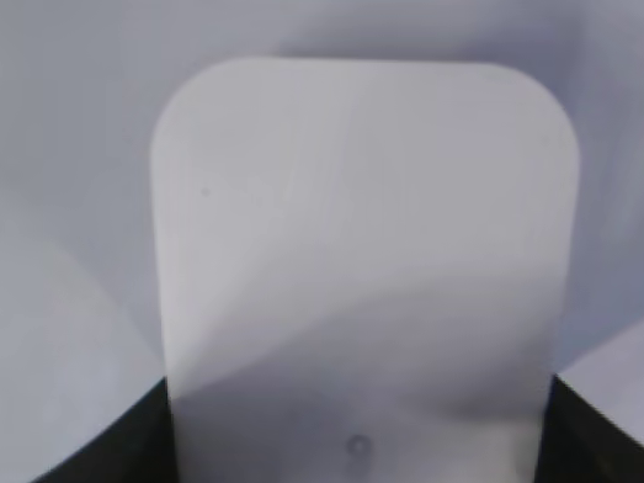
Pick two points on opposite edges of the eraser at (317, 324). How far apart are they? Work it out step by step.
True span ≈ 6.0 cm
Edges: (161, 324), (554, 324)
Span in pixels = 554 - 161 = 393 px
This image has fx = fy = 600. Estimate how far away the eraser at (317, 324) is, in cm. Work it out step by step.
Distance = focal length × true span / span in pixels = 600 × 6.0 / 393 = 9.2 cm
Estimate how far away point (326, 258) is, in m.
0.088
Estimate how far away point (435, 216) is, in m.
0.086
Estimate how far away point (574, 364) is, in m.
0.140
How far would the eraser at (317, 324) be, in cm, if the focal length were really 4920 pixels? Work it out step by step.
Distance = focal length × true span / span in pixels = 4920 × 6.0 / 393 = 75.1 cm
